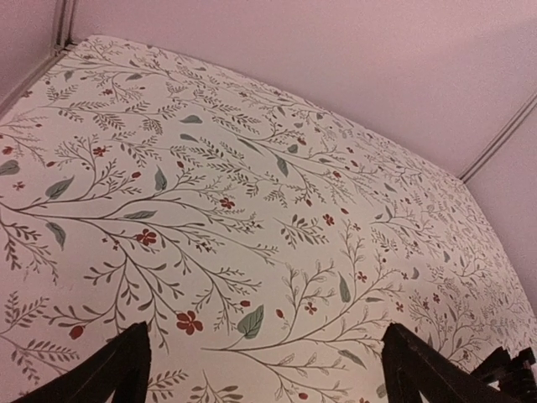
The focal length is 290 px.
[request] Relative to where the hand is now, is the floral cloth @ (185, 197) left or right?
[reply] left
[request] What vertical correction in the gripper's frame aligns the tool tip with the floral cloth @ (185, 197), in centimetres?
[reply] down 2.5
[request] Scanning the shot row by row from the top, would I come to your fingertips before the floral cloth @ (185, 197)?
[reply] no
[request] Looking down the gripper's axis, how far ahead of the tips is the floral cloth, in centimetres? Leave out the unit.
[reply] 17.2
